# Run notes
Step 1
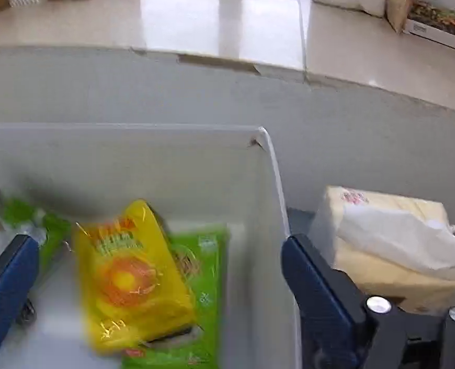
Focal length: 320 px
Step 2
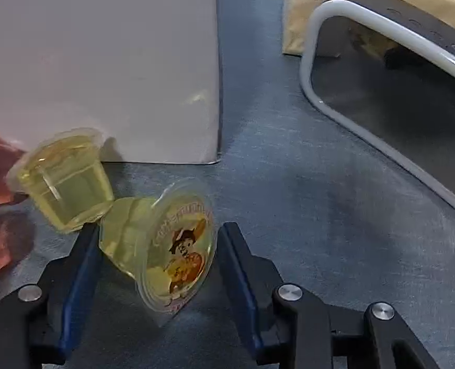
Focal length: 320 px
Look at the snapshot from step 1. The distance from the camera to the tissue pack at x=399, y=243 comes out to 19.4 cm.
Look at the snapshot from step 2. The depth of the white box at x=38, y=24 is 8.3 cm.
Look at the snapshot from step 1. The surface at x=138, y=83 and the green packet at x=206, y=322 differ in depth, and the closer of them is the green packet at x=206, y=322.
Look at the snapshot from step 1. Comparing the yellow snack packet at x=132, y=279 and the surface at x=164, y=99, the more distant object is the surface at x=164, y=99.
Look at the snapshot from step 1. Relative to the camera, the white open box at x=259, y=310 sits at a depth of 22.4 cm.
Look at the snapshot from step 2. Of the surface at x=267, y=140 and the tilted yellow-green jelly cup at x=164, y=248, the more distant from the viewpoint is the surface at x=267, y=140.
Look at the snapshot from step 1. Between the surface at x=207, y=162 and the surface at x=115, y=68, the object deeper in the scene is the surface at x=115, y=68.
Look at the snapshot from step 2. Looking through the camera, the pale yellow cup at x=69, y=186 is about 11.2 cm away.
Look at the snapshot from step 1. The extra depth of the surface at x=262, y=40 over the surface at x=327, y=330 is 28.7 cm.
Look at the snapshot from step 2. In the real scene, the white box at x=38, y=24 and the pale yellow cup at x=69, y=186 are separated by 6.2 cm, point to point.
